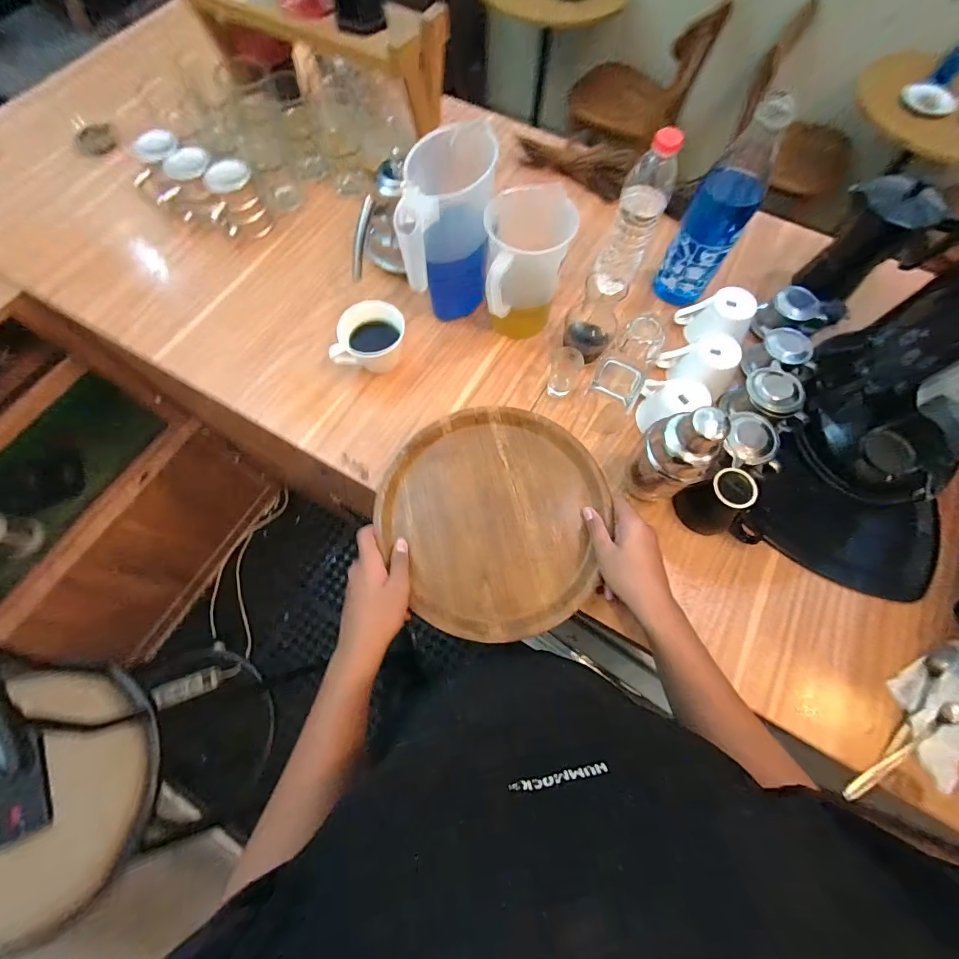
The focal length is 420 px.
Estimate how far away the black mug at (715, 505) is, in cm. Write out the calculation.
Edge pixels: (681, 523), (758, 481)
Real size: about 10.9 cm
Size in pixels = sqrt((758 - 681)^2 + (523 - 481)^2) = 88 px
Distance from the camera = focal length * real size / size in pixels = 420 * 10.9 / 88 = 52.0 cm
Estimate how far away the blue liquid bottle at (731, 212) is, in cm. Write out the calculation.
Edge pixels: (792, 95), (660, 300)
Real size: about 33.6 cm
Size in pixels = sqrt((792 - 660)^2 + (300 - 95)^2) = 244 px
Distance from the camera = focal length * real size / size in pixels = 420 * 33.6 / 244 = 57.8 cm
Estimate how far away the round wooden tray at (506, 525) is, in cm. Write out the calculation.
Edge pixels: (373, 521), (611, 521)
Real size: about 30.4 cm
Size in pixels = 611 - 373 = 238 px
Distance from the camera = focal length * real size / size in pixels = 420 * 30.4 / 238 = 53.6 cm
